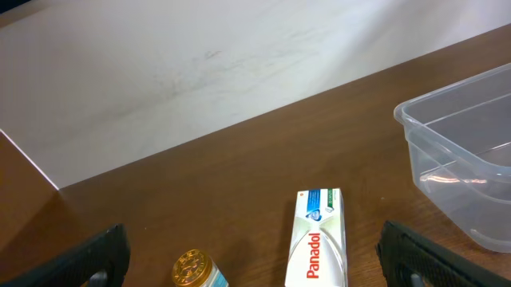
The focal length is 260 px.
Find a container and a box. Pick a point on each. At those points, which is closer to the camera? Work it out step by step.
Container: at (455, 119), depth ~ 28.0 cm
Box: at (316, 262), depth ~ 23.3 cm
Depths: 23.3 < 28.0
Closer: box
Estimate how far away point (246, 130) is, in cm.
58.5
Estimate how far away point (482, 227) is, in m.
0.210
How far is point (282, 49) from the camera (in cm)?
56.8
